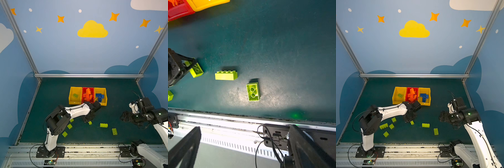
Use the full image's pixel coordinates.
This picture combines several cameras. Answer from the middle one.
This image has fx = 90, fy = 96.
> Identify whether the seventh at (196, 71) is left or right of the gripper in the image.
Left.
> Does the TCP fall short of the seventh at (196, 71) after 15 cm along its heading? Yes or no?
Yes.
